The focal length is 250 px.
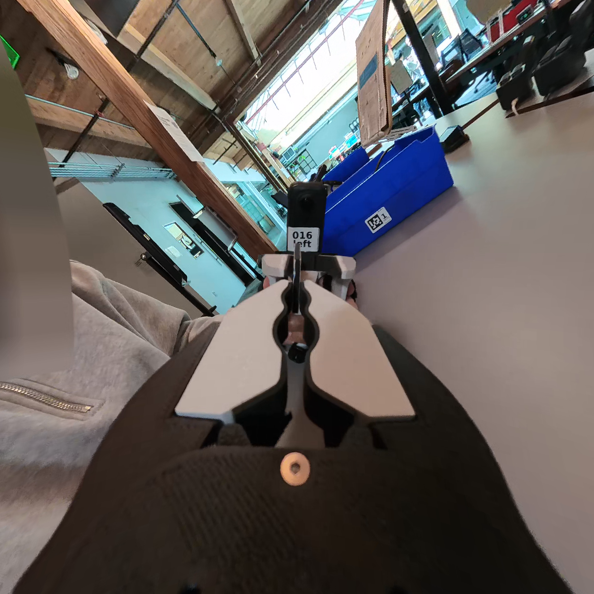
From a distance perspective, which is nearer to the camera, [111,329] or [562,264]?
[562,264]

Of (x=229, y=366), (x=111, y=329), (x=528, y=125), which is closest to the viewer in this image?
(x=229, y=366)

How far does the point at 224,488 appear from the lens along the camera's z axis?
0.156ft

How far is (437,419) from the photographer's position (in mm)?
64

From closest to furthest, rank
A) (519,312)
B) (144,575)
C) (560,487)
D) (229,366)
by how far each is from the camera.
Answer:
(144,575)
(229,366)
(560,487)
(519,312)

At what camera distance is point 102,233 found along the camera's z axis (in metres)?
3.736

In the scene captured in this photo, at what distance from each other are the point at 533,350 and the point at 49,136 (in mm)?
5071

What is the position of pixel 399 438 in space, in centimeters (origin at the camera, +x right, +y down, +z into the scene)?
(2.5, 3.4, 6.0)

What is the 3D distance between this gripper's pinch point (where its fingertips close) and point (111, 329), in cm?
26.2

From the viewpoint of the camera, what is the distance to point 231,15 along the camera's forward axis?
383.3cm

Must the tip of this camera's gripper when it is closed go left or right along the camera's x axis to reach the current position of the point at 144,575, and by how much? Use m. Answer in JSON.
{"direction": "left", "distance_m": 0.023}

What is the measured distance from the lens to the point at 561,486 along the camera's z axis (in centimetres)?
11.1

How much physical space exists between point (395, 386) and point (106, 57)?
2432mm

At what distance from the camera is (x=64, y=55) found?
2.586 m

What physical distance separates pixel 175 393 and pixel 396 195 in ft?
1.523

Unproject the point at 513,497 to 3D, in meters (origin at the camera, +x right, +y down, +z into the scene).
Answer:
(0.102, 0.094, 0.117)

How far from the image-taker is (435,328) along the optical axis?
0.224 metres

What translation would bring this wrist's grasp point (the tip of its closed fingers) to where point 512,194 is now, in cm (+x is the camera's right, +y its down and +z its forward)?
(25.8, -11.6, 15.2)

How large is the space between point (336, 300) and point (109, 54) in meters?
2.460

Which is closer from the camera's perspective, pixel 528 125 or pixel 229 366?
pixel 229 366

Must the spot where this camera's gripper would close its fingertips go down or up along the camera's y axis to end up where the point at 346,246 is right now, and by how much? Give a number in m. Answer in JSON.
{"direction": "up", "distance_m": 0.091}

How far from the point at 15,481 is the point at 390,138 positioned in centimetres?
159.0

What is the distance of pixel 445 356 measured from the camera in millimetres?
196

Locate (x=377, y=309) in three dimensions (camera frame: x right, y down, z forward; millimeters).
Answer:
(99, 15, 307)

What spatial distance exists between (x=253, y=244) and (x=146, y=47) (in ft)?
8.781

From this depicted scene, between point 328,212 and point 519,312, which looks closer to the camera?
point 519,312

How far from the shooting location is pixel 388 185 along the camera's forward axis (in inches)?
16.65
